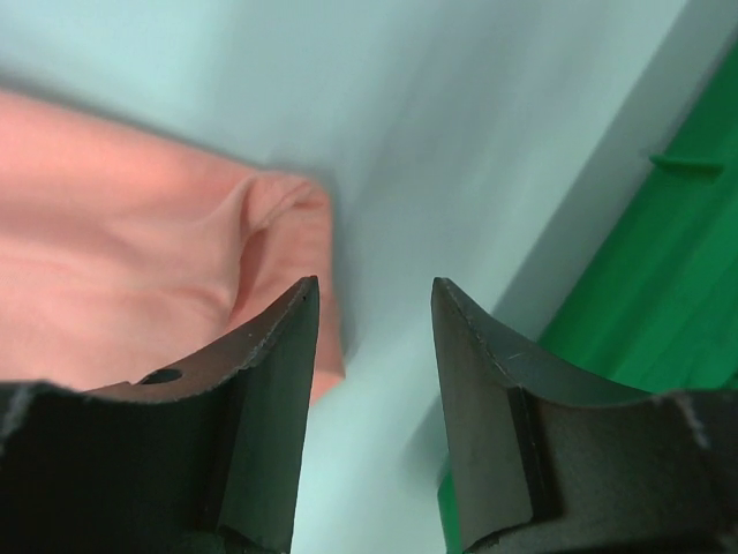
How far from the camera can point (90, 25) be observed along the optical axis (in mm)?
145

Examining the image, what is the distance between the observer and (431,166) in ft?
0.545

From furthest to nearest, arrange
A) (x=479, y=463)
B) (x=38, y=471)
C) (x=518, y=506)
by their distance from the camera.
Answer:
(x=479, y=463)
(x=518, y=506)
(x=38, y=471)

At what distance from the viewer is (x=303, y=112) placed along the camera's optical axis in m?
0.157

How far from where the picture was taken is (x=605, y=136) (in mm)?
167

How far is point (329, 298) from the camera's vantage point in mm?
175

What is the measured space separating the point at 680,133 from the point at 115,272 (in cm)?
21.6

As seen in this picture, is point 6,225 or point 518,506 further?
point 6,225

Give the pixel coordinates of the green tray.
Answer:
(657, 277)

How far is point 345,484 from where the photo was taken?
207mm

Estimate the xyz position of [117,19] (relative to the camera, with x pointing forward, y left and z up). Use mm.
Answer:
(145, 84, 85)

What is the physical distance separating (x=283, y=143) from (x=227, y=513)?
126mm

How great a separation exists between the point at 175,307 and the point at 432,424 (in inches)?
4.67

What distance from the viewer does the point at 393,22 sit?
151mm

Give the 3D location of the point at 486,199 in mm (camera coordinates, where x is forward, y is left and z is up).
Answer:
(171, -42, 31)

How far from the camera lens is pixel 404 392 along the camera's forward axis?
0.194 metres

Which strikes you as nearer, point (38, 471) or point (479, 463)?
point (38, 471)

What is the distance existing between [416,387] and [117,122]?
151 millimetres
